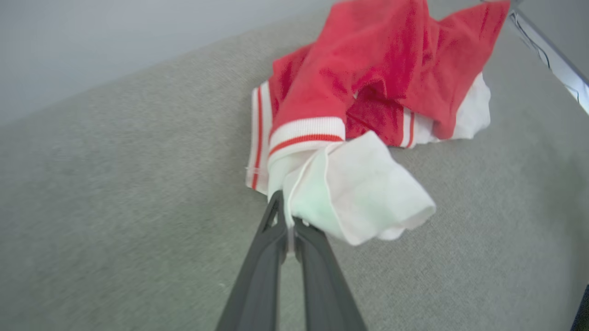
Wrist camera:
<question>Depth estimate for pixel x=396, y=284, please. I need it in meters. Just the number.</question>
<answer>0.173</answer>
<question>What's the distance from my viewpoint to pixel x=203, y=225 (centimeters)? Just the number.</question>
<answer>16.8</answer>
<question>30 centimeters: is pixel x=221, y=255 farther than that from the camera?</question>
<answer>no</answer>
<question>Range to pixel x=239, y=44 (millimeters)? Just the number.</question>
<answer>258</answer>
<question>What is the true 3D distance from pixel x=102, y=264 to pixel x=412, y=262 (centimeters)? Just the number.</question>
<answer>23.0</answer>
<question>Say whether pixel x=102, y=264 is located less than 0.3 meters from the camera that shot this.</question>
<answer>yes</answer>
